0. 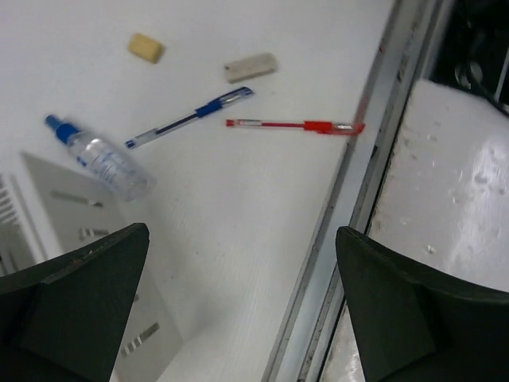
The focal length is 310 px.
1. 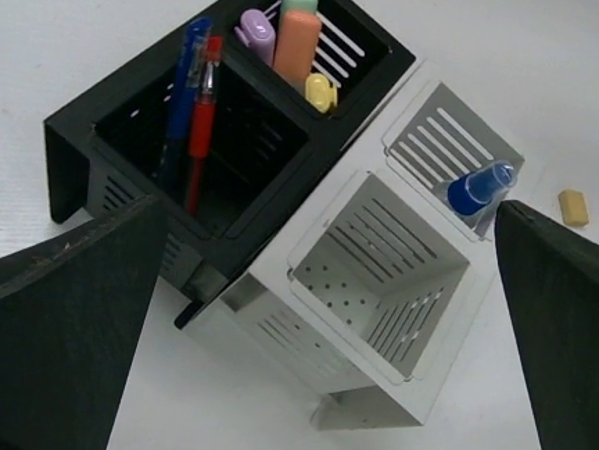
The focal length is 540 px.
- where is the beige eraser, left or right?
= right
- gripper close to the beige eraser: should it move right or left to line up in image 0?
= left
